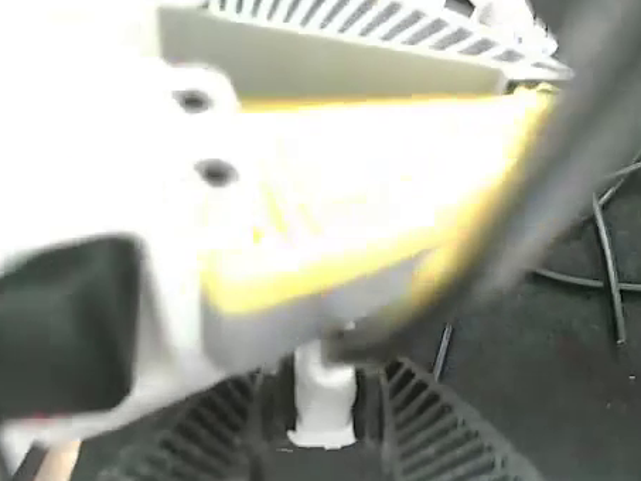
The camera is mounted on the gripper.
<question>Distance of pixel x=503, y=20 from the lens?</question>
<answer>~25 centimetres</answer>
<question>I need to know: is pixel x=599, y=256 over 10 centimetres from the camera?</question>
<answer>yes</answer>
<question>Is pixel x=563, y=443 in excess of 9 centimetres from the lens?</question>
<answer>yes</answer>
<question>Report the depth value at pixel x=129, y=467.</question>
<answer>~9 centimetres</answer>
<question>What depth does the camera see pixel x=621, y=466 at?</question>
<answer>~22 centimetres</answer>
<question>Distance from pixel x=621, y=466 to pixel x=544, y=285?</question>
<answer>~7 centimetres</answer>
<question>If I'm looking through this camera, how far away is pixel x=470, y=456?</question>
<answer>~9 centimetres</answer>
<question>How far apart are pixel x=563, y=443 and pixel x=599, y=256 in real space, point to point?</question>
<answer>~7 centimetres</answer>
